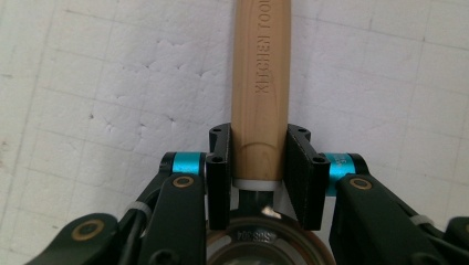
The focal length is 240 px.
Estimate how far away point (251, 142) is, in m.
0.082
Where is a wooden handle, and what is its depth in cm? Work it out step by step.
Pixel: (261, 64)
Opposite edges: (232, 89), (287, 91)
Size in pixels = √((287 - 232)² + (91 - 89)²) = 55 px
True size ≈ 1.9 cm
Distance from the camera = focal length · true size / size in pixels = 240 · 1.9 / 55 = 8.3 cm
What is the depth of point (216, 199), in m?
0.069
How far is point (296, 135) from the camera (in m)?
0.081
